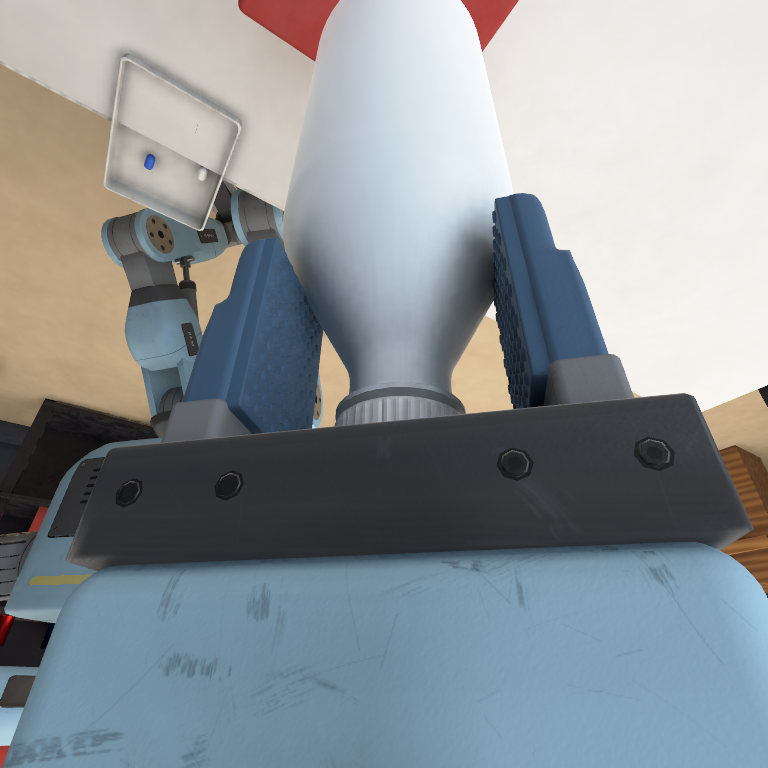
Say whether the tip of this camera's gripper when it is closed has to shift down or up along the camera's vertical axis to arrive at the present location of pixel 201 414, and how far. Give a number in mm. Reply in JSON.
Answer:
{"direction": "down", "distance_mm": 37}

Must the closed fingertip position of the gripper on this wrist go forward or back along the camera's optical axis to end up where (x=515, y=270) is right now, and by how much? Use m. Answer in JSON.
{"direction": "back", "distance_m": 0.035}

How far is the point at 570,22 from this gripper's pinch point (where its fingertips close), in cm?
49.6

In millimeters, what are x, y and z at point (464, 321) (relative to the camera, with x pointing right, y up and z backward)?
(21, 16, -116)

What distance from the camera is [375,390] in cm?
9.8

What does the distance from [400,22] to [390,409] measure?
0.443 ft

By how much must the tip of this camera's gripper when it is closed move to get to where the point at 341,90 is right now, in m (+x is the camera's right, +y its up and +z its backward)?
(-0.016, 0.056, -0.006)

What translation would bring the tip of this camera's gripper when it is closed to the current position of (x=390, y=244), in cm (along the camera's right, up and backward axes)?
(-0.2, 0.3, 1.8)

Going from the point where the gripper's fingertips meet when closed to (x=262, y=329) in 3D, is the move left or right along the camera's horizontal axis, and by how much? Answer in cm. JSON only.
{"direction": "left", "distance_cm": 3.1}

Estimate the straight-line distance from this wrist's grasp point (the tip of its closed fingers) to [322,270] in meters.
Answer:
0.022

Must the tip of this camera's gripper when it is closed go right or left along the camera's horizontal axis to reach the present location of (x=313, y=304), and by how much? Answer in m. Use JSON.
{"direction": "left", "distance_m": 0.023}

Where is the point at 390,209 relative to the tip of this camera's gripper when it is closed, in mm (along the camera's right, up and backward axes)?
(-2, 11, 18)

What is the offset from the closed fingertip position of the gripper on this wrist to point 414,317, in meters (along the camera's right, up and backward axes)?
(0.004, -0.015, 0.020)

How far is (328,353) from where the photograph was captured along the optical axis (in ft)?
7.489

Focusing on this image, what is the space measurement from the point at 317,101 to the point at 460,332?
0.091 meters

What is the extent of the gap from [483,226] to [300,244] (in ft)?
0.163

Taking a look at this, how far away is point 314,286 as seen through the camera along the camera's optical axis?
123mm

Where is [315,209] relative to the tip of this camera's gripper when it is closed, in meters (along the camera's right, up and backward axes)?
(-0.021, 0.015, 0.009)

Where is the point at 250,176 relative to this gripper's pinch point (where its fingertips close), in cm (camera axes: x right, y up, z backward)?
(-17.8, 24.0, -46.1)

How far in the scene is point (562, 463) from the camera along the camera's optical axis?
0.200ft
